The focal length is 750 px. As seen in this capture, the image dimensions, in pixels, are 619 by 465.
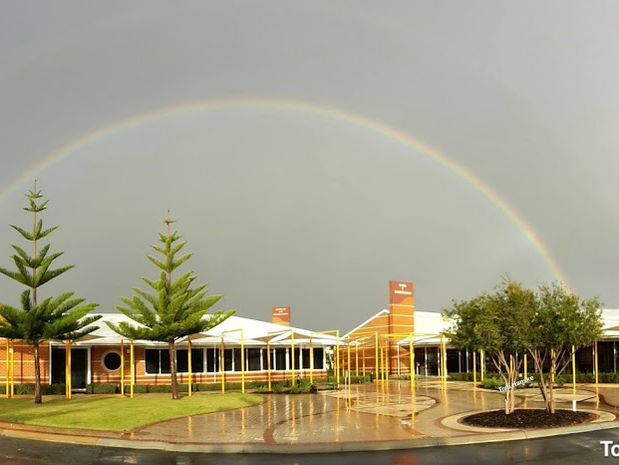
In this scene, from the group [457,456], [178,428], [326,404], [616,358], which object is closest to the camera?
[457,456]

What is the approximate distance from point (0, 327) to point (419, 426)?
18.0m

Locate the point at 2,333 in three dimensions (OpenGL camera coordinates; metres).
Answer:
(-12.53, -4.15, -29.41)

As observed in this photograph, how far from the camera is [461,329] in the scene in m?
23.0

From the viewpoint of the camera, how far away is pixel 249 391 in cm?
3670

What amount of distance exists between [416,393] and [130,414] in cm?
1622

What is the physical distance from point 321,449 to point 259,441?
1.78 metres

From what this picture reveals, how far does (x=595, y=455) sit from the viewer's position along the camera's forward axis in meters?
15.0

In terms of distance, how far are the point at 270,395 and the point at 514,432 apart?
17.9m

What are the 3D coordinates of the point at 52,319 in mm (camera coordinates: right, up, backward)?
(-10706, -3648, -30206)

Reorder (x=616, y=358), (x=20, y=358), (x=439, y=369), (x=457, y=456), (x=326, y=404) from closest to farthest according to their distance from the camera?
(x=457, y=456) → (x=326, y=404) → (x=20, y=358) → (x=616, y=358) → (x=439, y=369)

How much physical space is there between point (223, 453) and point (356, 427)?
496 centimetres

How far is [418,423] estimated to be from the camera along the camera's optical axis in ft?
68.8

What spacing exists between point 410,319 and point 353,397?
25.3 m

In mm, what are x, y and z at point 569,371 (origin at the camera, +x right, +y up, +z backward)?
(15062, -8118, -45197)

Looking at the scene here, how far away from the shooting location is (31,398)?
3071cm

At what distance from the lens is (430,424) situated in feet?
67.9

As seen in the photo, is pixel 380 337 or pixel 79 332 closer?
pixel 79 332

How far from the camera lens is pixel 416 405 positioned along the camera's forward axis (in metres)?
27.2

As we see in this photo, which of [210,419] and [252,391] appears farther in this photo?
[252,391]

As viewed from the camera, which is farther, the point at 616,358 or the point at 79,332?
the point at 616,358

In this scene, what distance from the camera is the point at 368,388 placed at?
40764mm

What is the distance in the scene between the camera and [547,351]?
22.4 metres
